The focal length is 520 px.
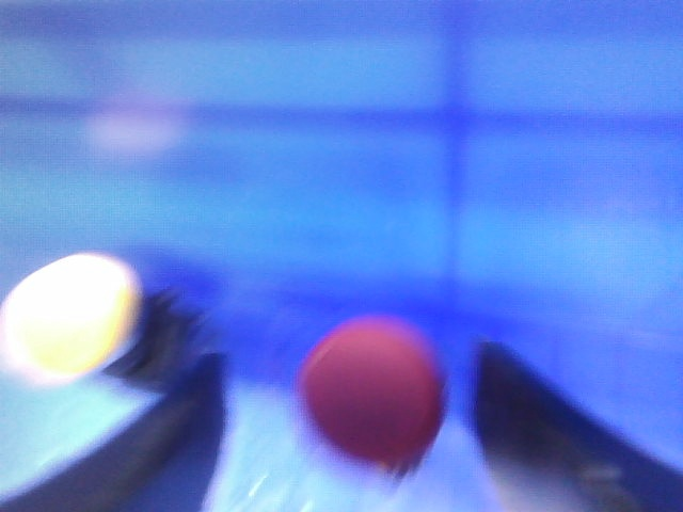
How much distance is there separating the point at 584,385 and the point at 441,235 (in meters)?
0.079

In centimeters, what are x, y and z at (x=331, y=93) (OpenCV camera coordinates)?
(-0.2, -5.1, 18.0)

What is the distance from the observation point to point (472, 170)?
17.5cm

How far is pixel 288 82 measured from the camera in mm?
184

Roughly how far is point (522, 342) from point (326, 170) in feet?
0.335

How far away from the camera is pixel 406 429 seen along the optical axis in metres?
0.134

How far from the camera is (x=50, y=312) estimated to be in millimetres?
162

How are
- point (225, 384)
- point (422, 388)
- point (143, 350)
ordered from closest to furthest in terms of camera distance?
1. point (225, 384)
2. point (422, 388)
3. point (143, 350)

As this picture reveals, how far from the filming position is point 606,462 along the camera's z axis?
70mm

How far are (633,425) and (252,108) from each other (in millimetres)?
179

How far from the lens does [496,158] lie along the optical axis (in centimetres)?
17.1

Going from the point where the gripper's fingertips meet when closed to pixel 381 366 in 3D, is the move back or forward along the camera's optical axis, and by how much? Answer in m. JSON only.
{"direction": "forward", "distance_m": 0.024}

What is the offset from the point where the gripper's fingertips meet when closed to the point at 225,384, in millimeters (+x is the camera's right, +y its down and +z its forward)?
(-25, -5, -15)

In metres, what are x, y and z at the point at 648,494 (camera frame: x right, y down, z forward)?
(0.036, 0.029, 0.062)

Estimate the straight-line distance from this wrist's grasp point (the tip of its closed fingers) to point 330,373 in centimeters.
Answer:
2.7

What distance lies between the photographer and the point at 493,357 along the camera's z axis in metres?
0.103

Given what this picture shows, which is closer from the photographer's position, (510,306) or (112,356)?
(112,356)

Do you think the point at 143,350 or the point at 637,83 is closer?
the point at 637,83

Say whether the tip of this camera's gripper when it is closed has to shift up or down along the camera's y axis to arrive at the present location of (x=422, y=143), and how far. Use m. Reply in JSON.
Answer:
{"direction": "up", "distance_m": 0.066}

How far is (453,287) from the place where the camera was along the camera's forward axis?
199 millimetres

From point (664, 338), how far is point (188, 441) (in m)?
0.181

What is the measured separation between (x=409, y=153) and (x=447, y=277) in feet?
0.161

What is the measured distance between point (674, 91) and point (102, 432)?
0.242 m

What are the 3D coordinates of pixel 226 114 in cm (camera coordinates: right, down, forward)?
(-4.2, -4.8, 19.6)

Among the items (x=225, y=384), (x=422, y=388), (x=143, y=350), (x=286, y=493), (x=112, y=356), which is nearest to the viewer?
(x=225, y=384)

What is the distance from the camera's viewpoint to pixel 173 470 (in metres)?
0.078
